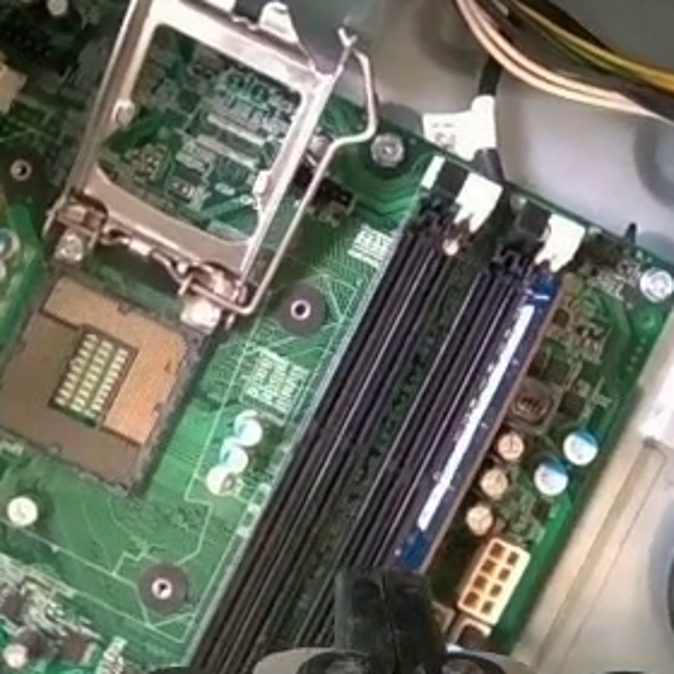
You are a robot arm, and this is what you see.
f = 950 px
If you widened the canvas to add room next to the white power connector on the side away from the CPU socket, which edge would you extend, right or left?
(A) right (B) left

(A)

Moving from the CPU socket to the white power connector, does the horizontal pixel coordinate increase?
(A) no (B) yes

(B)

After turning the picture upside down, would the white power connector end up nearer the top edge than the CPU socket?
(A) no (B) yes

(B)

